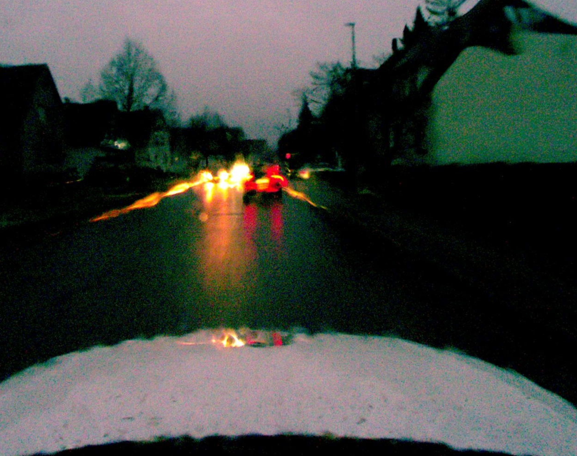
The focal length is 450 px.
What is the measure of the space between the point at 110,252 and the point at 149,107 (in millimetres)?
24802

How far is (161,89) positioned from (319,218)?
21.4 meters

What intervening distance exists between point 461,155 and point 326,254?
55.2 ft

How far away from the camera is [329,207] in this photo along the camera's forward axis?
15.1 m

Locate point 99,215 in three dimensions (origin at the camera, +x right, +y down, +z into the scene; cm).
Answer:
(-619, -39, 1421)

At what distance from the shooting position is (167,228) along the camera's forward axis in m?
11.0

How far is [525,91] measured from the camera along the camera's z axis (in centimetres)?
2170

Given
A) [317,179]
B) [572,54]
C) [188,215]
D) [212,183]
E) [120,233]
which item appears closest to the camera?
[120,233]

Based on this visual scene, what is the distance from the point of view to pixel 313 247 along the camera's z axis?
861 cm

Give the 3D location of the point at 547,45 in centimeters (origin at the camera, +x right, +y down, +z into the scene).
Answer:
(1220, -859, 2144)

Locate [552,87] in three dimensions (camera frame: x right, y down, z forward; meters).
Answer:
(12.37, -6.60, 21.66)

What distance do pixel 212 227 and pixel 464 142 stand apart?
15583 mm

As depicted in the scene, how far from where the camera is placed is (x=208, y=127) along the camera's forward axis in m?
65.9

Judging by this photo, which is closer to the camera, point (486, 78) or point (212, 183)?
point (486, 78)

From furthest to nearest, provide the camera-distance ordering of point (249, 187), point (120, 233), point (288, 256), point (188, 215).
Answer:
point (249, 187) > point (188, 215) > point (120, 233) > point (288, 256)

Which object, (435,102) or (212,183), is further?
(212,183)

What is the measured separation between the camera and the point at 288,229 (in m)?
10.7

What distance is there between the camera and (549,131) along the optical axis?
21.9 m

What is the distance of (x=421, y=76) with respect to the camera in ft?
76.9

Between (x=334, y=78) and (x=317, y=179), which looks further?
(x=317, y=179)

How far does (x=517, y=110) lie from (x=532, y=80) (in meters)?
1.53

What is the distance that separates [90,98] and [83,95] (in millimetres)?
506

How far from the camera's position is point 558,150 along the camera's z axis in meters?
22.1
